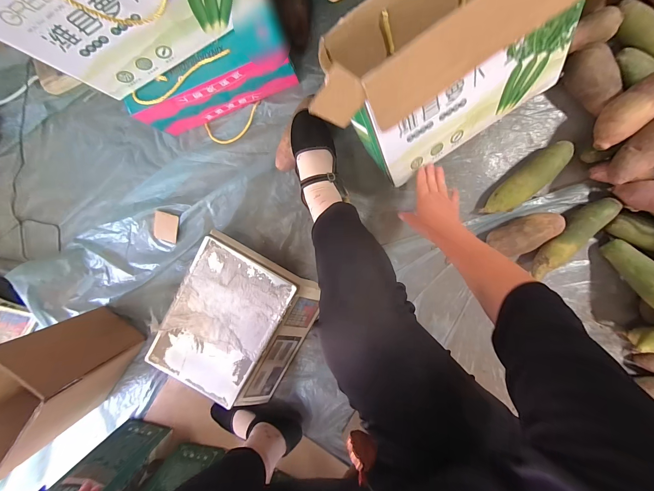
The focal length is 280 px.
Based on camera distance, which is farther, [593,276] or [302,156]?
[593,276]

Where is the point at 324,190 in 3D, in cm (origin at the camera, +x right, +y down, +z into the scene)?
(-0.5, -11.0, 55.6)

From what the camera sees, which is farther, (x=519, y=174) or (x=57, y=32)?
(x=519, y=174)

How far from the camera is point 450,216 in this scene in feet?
1.524

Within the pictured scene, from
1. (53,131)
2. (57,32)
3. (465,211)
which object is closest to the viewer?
(57,32)

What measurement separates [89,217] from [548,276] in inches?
45.88

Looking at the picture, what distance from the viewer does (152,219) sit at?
2.363ft

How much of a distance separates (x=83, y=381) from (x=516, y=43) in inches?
40.30

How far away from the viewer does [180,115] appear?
61.3 centimetres

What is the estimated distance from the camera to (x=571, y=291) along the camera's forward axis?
645 millimetres

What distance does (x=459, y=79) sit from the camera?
434mm

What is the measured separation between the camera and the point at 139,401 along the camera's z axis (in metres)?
0.798

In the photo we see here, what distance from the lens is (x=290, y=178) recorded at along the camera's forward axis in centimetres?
67.8

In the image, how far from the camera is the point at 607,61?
1.724 ft

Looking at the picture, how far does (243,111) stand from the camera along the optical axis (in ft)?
2.177

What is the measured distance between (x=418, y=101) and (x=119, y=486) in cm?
98.8

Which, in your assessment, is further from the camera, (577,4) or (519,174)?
(519,174)

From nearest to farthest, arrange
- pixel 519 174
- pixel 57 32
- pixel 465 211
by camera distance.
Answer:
pixel 57 32
pixel 519 174
pixel 465 211

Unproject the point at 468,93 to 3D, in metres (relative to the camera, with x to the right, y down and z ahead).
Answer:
(0.233, -0.250, 0.461)

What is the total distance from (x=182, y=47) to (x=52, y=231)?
64.6 centimetres

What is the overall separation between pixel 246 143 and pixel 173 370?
56.5 centimetres

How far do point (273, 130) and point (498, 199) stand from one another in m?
0.528

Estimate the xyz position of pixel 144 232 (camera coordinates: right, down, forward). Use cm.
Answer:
(-47.7, -3.5, 73.1)
